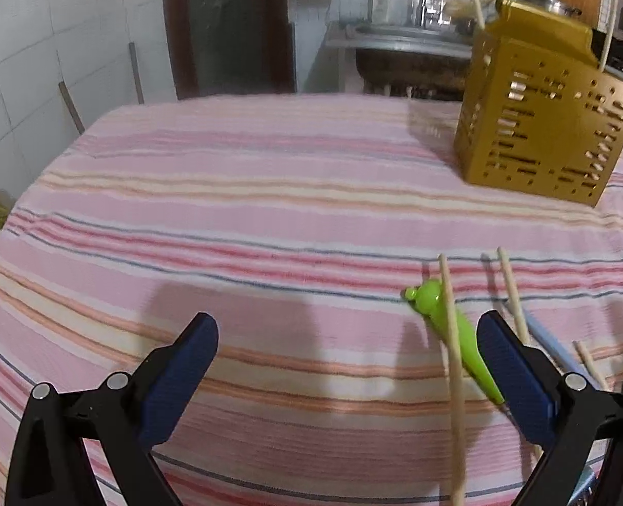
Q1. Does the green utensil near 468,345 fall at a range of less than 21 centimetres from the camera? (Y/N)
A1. Y.

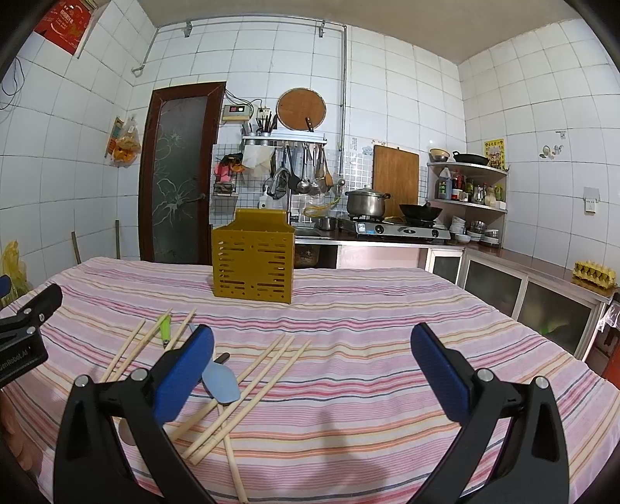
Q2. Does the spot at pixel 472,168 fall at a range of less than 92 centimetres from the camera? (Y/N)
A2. N.

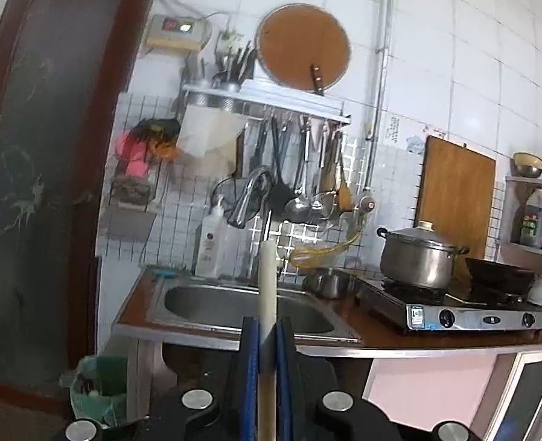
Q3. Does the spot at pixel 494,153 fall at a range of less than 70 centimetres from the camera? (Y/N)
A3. N.

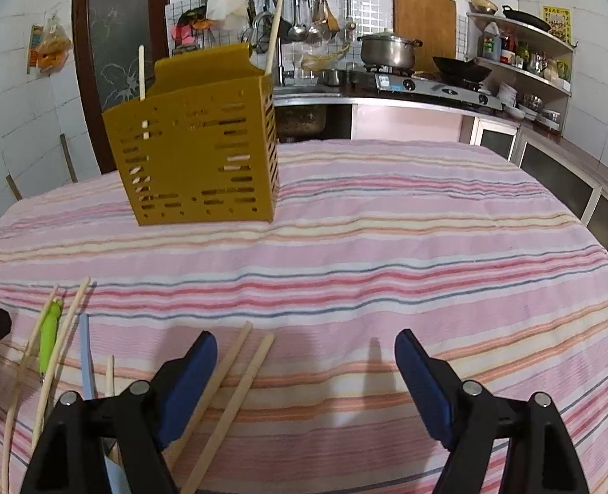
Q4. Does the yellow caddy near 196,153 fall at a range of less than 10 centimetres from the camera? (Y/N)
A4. N.

